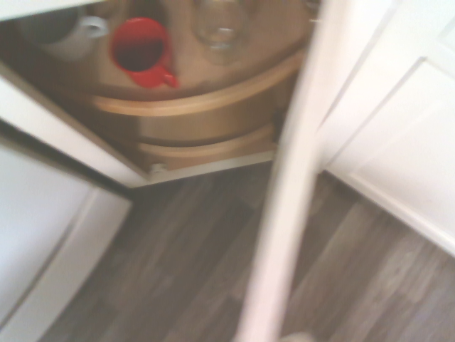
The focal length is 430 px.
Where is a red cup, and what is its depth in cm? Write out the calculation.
Position in the image: (139, 43)
Edges: (133, 18), (148, 87)
Size in pixels = sqrt((148 - 133)**2 + (87 - 18)**2) = 71 px
Physical size ~ 10.4 cm
Distance from the camera = focal length * physical size / size in pixels = 430 * 10.4 / 71 = 63.0 cm
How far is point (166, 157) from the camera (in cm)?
103.0
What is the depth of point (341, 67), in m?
0.589
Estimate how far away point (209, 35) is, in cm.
70.2
